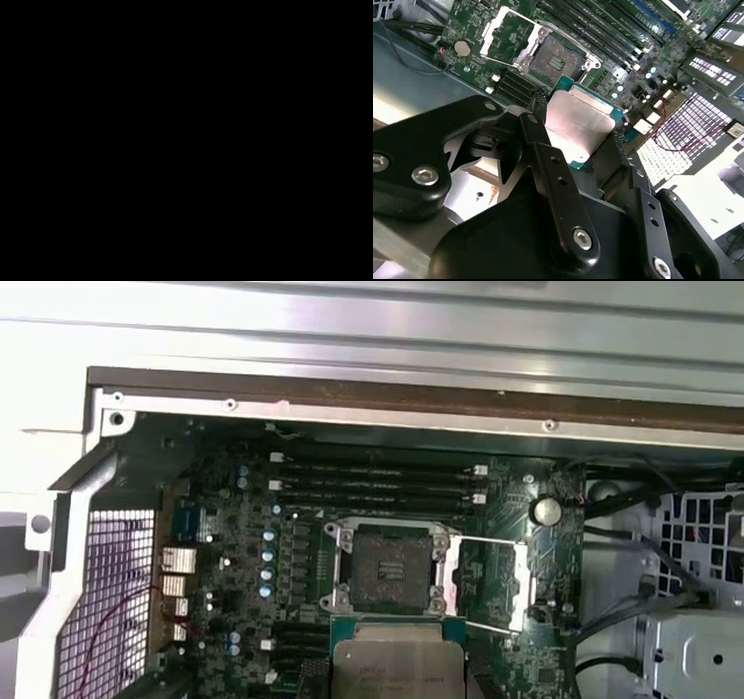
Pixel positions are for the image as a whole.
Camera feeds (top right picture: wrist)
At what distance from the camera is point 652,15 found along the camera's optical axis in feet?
0.943

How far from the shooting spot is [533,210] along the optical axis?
0.237 feet

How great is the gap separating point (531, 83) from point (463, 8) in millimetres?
122

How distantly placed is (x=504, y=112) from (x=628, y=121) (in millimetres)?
283

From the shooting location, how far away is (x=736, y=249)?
1.882 m

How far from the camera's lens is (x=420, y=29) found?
30.2 cm

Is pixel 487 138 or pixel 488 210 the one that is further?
pixel 487 138

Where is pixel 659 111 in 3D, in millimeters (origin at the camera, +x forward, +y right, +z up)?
(332, 141, 38)

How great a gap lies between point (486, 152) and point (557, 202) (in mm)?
47

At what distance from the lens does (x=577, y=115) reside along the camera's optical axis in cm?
14.3

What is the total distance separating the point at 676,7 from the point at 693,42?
6.7cm

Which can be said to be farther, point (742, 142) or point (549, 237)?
point (742, 142)

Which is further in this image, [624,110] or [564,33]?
[624,110]

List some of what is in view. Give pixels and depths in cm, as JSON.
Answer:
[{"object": "cpu", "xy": [578, 123], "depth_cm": 14.6}]

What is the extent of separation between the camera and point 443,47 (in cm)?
29.4

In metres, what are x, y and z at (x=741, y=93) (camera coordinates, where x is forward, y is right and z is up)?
(0.223, 0.174, 0.043)

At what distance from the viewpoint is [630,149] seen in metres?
0.364

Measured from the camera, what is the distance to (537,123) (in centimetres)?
11.0
